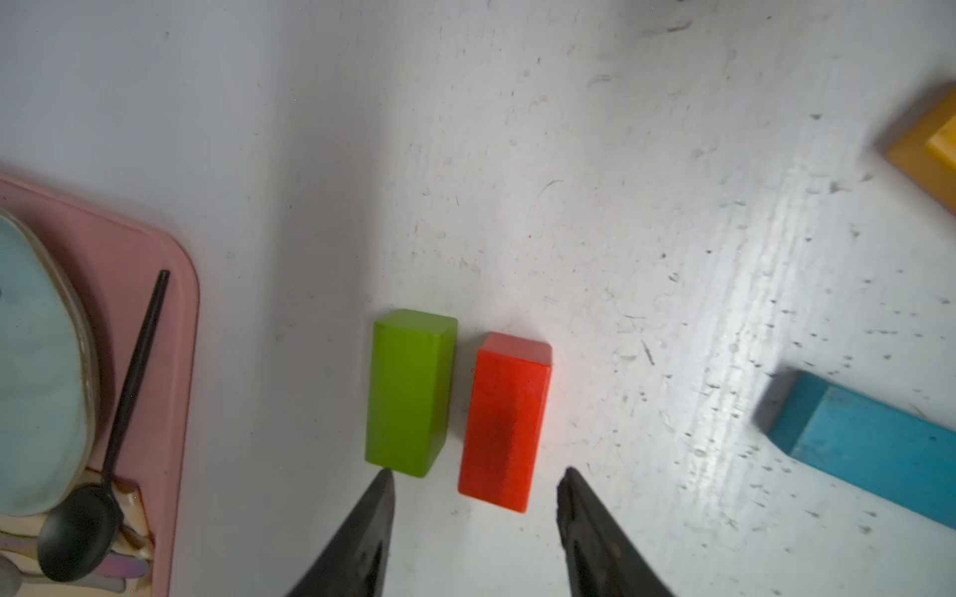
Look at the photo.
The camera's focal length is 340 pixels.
[request] Is the green brick near x=410, y=392 on the left or right of the gripper as seen in the photo?
A. right
B. left
[reply] B
[request] Are my finger tips less than 8.1 centimeters off from the red brick near x=504, y=422?
A. No
B. Yes
[reply] B
[request] What's the sideways correction so the jaws line up with the blue bar?
A. 13.8 centimeters to the right
B. 13.8 centimeters to the left
[reply] A
[request] Which side of the fingers is the pink tray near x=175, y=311 on, and how far over?
A. 18.0 centimeters to the left
B. 18.0 centimeters to the right
[reply] A
[request] Is the blue bar still farther away than 4 centimeters along the line the tool tip is pointing?
A. Yes
B. No
[reply] B
[request] How far must I push the gripper forward so the fingertips line up with the pink tray?
A. 2.4 centimeters
B. 11.2 centimeters
C. 6.7 centimeters
D. 4.0 centimeters
[reply] B
